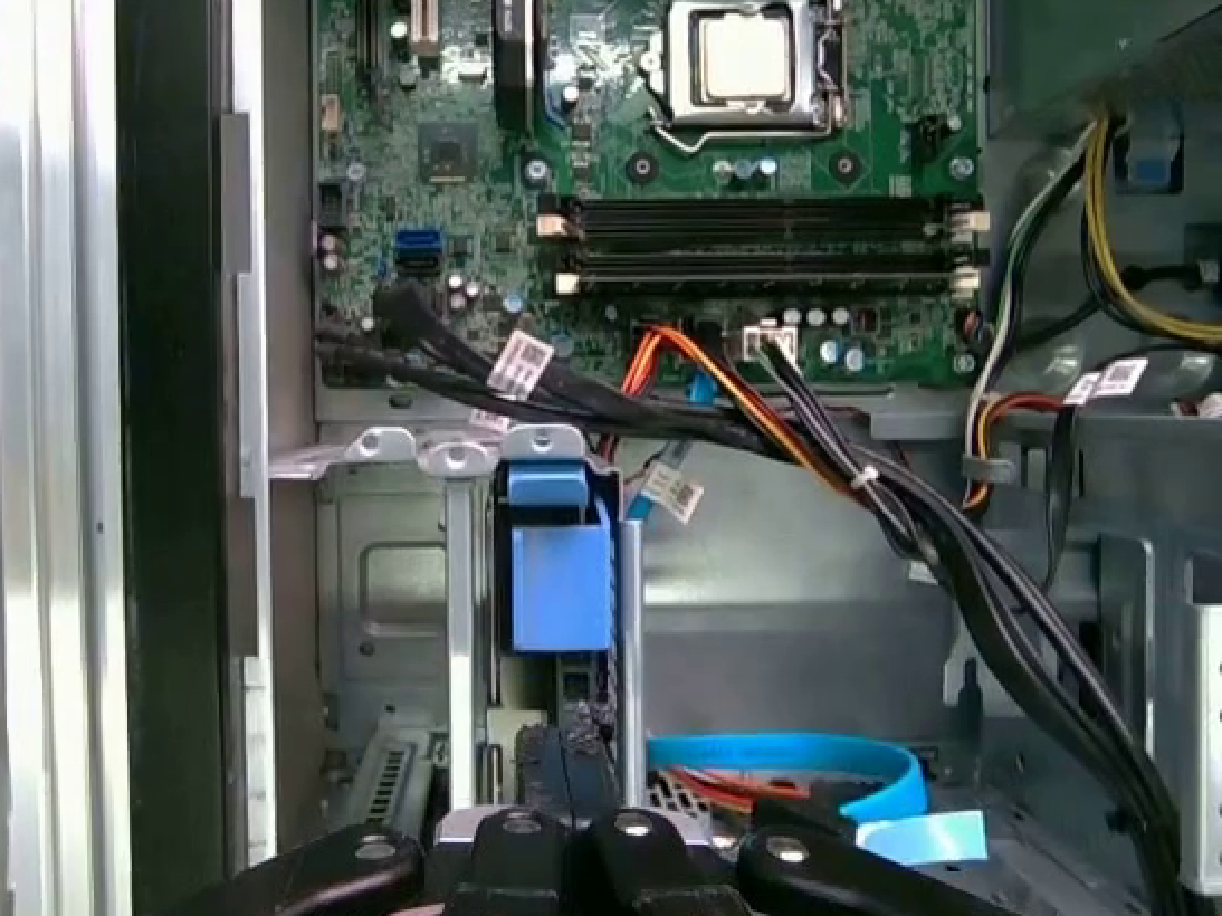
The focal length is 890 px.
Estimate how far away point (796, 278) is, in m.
0.295
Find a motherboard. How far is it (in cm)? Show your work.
Pixel: (628, 99)
Endpoints: (318, 127), (977, 127)
Span in pixels = 977 - 318 = 659 px
True span ≈ 24.2 cm
Depth = focal length * true span / span in pixels = 890 * 24.2 / 659 = 32.7 cm
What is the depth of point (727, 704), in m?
0.343
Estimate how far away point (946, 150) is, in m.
0.324
